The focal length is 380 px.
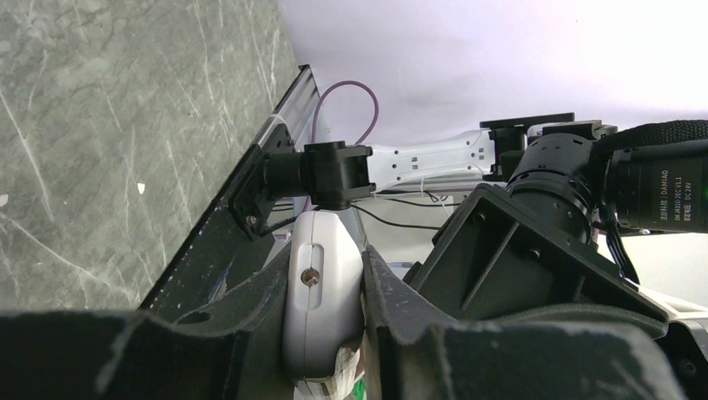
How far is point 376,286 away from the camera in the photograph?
0.102m

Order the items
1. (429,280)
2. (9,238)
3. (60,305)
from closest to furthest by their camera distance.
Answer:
(429,280), (9,238), (60,305)

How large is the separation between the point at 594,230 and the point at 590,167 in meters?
0.041

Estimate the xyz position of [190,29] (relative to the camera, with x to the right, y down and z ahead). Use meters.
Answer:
(-0.179, -0.187, 0.409)

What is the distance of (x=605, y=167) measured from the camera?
245 mm

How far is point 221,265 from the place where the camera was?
1.419 feet

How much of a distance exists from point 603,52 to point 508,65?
0.509 feet

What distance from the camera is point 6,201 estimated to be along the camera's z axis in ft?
0.762

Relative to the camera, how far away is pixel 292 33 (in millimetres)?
678

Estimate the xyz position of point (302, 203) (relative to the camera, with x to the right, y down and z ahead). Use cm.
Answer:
(-8.2, 0.6, 60.2)

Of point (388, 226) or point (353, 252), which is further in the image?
point (388, 226)

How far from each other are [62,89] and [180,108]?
12.1 centimetres

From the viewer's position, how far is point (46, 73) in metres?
0.260

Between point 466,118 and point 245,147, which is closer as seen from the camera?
point 245,147

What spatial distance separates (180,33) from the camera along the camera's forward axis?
0.392m

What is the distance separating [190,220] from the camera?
392 millimetres

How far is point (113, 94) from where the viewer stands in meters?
0.310

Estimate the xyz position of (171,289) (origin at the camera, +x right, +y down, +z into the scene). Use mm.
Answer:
(-176, 87, 357)

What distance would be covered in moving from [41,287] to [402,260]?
0.808 m

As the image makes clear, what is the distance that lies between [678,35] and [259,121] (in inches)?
27.37

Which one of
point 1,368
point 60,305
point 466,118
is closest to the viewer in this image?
point 1,368

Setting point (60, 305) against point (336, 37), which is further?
point (336, 37)

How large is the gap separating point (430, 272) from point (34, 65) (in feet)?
0.968
